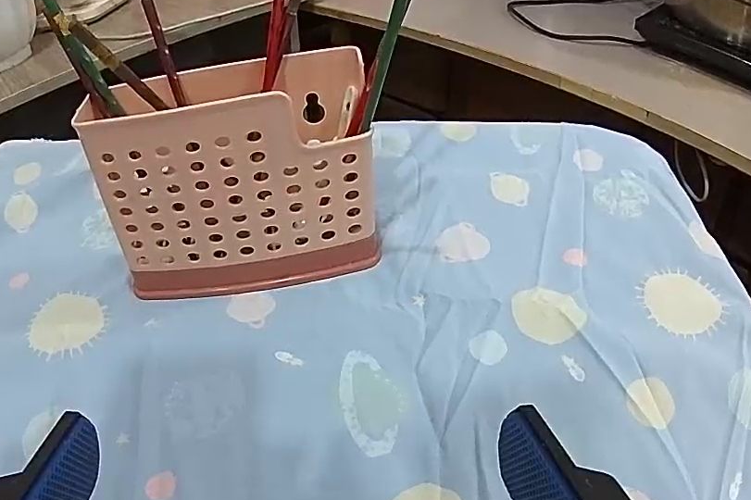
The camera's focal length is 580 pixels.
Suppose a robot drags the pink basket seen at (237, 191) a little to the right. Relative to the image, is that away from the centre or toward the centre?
toward the centre

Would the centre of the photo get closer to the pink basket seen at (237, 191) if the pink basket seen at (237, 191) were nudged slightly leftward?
no

